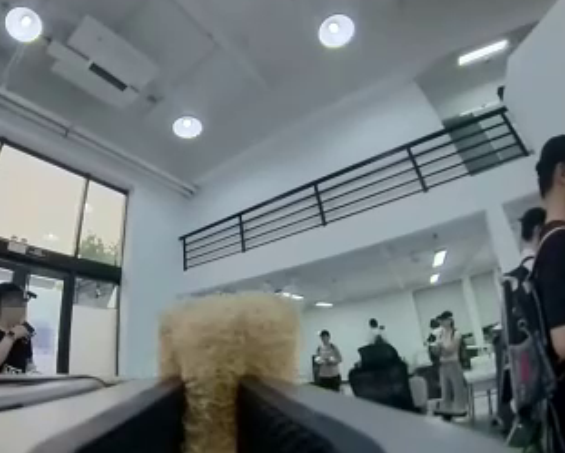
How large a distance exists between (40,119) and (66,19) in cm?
161.2

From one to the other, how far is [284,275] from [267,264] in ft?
1.157

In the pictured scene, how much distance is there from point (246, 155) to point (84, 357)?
15.263 feet

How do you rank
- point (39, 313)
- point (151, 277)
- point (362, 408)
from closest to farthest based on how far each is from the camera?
point (362, 408), point (39, 313), point (151, 277)

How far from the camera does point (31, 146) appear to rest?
318.2cm

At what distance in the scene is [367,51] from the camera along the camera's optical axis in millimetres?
4437

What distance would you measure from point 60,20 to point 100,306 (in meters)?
4.668

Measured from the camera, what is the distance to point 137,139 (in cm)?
470.4

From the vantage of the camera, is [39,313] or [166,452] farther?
[39,313]

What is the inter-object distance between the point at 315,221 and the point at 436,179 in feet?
6.198

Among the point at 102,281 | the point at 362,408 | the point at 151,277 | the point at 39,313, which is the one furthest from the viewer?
the point at 151,277

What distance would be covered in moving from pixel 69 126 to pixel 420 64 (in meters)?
5.762

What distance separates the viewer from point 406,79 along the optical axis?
4.323 metres

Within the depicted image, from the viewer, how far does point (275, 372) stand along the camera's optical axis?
10.5 cm

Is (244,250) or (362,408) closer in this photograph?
(362,408)

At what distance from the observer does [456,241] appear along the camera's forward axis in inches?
158.44

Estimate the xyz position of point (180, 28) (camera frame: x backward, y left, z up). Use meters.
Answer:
(-3.577, 1.431, 3.143)

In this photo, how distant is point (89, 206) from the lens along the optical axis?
159.88 inches

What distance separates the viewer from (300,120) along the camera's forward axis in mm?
4931

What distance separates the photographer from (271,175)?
5.012 metres

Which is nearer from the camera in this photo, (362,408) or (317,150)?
(362,408)

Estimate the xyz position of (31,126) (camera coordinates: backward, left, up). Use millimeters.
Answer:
(-3015, 3783, 1661)

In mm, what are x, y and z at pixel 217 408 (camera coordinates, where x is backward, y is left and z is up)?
(-92, 23, -71)
